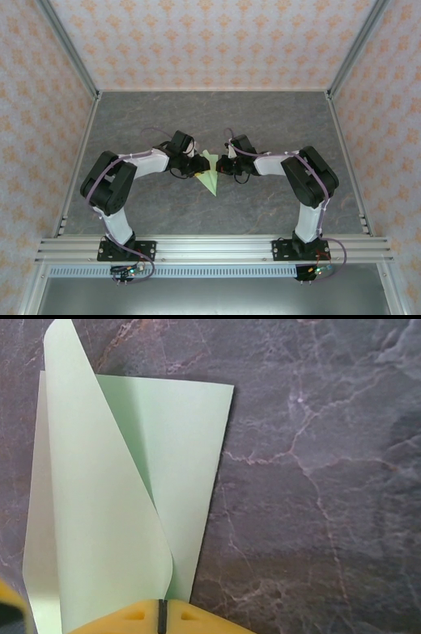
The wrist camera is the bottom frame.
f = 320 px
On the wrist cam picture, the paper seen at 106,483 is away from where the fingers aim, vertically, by 32 mm up.
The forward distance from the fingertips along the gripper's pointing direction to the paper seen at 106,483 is 23 mm.
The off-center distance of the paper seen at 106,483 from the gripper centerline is 19 mm to the left.
